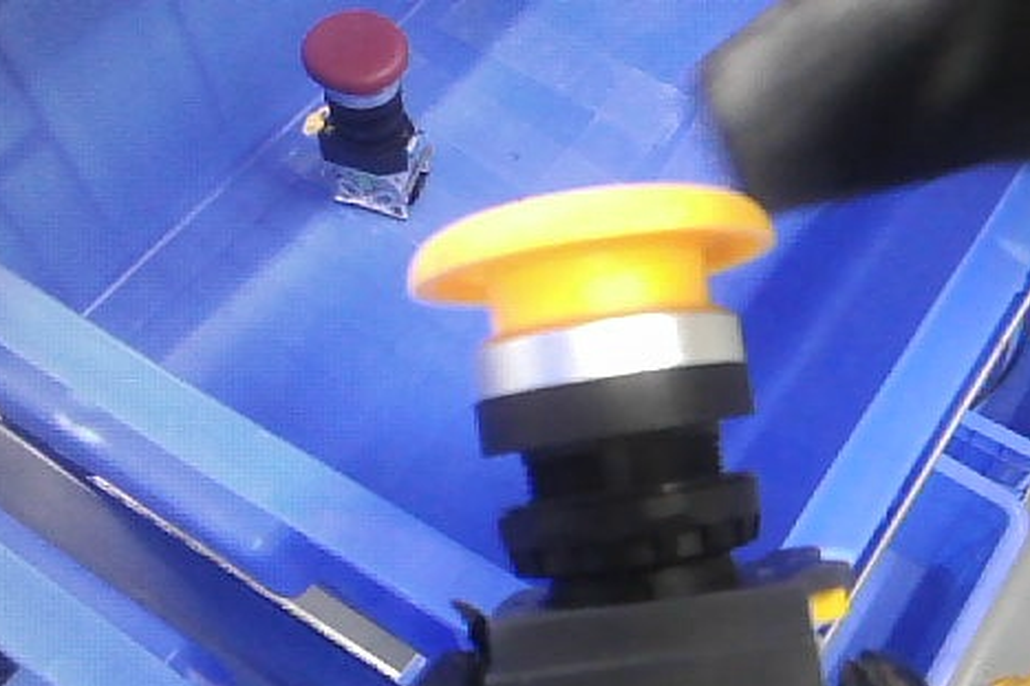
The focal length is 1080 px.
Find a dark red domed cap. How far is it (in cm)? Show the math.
Position in the image: (353, 49)
Edge pixels: (303, 52), (406, 52)
Size in pixels = 406 - 303 = 103 px
Physical size ≈ 3.7 cm
Depth = focal length × physical size / size in pixels = 1080 × 3.7 / 103 = 38.8 cm
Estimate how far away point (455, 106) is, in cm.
49.1
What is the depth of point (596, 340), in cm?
10.9
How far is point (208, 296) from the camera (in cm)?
43.7
